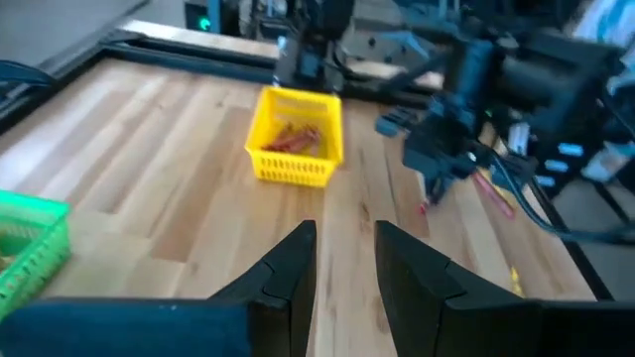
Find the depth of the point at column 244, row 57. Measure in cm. Looks like 61.8 cm.
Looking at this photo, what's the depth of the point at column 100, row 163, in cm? Approximately 38.9 cm.
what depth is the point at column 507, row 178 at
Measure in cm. About 31.9 cm from the camera.
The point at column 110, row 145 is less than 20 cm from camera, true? No.
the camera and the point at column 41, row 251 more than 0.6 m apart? No.
